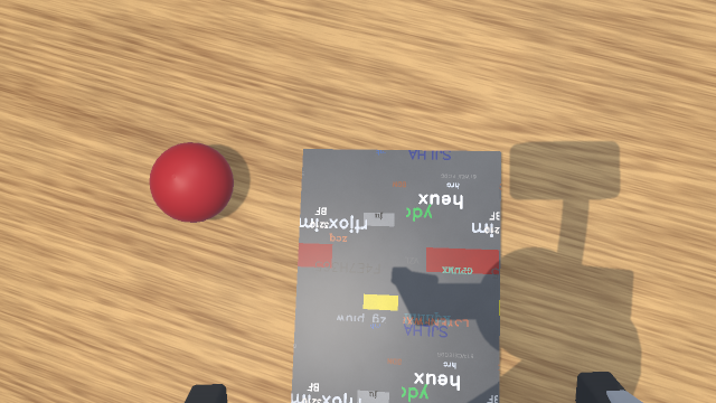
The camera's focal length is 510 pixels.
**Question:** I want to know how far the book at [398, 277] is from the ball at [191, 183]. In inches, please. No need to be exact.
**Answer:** roughly 6 inches

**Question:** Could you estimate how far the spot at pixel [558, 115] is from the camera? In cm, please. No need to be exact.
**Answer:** roughly 37 centimeters

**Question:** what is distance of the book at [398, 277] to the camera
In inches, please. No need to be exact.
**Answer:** roughly 14 inches

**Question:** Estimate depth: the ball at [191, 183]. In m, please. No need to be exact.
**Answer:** roughly 0.34 meters

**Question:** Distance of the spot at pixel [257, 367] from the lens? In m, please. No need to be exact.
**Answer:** roughly 0.37 meters

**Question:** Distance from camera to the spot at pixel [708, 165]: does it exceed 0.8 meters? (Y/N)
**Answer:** N

